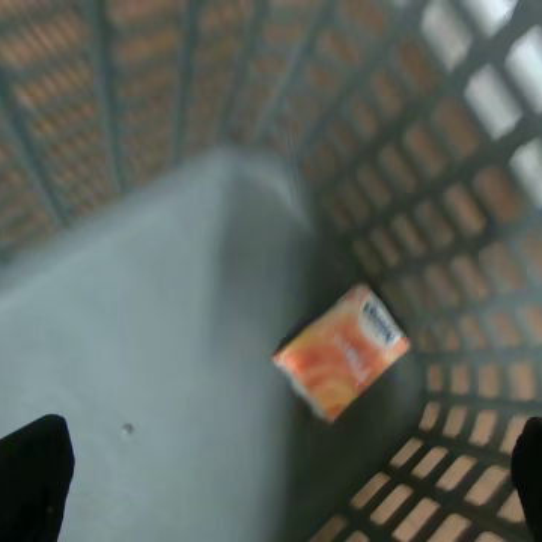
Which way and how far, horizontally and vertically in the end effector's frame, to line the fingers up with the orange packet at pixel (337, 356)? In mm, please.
You'd move 29 mm to the right and 105 mm down.

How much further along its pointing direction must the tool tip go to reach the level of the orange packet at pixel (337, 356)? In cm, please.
About 17.5 cm.

